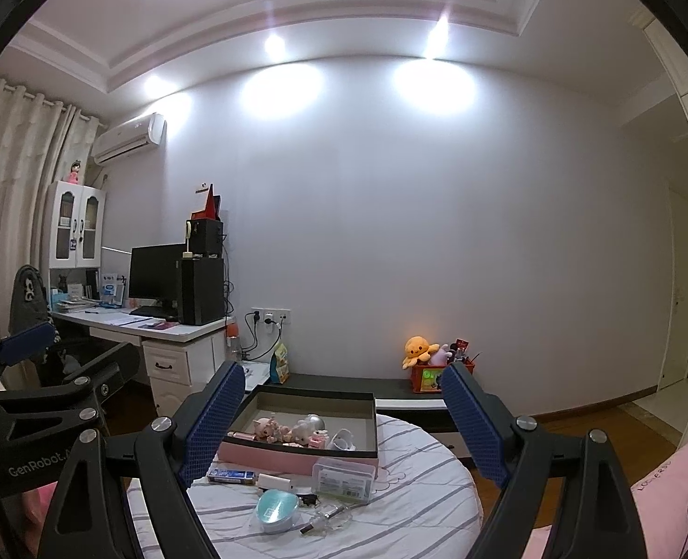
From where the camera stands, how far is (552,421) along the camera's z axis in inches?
56.15

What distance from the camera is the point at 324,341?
1600 mm

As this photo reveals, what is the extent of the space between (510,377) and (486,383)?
0.567 feet

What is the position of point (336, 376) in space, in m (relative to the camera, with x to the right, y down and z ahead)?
(-0.042, 0.558, 1.588)

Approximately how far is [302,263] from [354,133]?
841 millimetres

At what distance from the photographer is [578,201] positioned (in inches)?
56.01

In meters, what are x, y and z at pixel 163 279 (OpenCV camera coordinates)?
(-1.115, -0.007, 1.534)

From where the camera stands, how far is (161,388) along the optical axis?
115.9cm

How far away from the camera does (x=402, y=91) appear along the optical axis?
1.540 meters

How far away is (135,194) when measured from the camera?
5.715 feet

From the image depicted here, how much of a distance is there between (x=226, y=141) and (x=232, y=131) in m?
0.077

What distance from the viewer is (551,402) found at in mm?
1461

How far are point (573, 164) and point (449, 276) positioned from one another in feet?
4.295

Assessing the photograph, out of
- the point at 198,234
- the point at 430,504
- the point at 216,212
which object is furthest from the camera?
the point at 216,212

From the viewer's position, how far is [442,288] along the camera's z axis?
5.022 feet

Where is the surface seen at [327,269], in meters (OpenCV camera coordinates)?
(-0.093, -0.053, 1.590)

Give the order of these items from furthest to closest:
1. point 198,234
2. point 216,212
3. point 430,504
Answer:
1. point 216,212
2. point 198,234
3. point 430,504

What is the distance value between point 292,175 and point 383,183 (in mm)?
533

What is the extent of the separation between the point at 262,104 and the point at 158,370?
173.4 centimetres

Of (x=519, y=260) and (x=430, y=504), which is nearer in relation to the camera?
(x=430, y=504)

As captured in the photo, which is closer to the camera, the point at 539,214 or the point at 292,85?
the point at 539,214

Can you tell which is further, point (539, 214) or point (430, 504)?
point (539, 214)

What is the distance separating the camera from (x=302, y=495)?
32.0 centimetres
